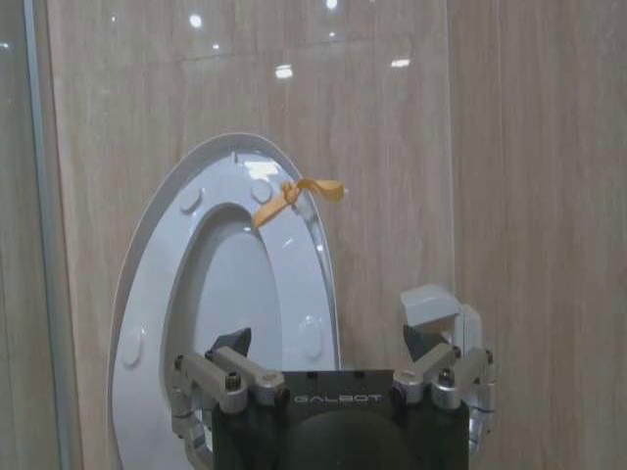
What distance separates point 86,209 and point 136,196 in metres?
0.15

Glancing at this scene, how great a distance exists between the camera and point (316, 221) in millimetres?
515

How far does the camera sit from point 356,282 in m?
0.80

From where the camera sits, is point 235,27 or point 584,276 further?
point 235,27

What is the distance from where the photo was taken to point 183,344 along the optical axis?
0.54m

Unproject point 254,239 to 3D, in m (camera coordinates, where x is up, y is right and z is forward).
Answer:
(0.000, -0.109, 0.562)

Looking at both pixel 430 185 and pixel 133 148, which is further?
pixel 133 148

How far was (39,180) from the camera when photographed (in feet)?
2.74

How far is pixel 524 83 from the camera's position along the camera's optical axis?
0.48 meters

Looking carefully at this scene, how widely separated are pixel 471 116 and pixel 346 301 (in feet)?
1.38

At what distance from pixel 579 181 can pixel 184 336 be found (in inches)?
23.21

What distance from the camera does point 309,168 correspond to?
0.81 m

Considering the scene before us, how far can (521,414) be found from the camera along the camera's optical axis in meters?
0.50

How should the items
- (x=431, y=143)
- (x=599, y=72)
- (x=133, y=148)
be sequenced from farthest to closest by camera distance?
(x=133, y=148) → (x=431, y=143) → (x=599, y=72)

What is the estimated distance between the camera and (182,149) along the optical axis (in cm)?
84.3

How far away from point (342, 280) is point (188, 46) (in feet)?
2.01

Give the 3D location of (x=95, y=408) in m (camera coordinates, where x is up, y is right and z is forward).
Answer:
(-0.355, -0.615, 0.880)

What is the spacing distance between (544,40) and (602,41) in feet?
0.34

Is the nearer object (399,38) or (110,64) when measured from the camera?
(399,38)

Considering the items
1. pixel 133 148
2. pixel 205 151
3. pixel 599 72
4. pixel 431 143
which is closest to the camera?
pixel 599 72

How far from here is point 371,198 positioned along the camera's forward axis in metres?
0.79

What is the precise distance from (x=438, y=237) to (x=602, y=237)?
43.5cm

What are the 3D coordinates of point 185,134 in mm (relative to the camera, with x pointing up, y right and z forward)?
(208, -346, 841)
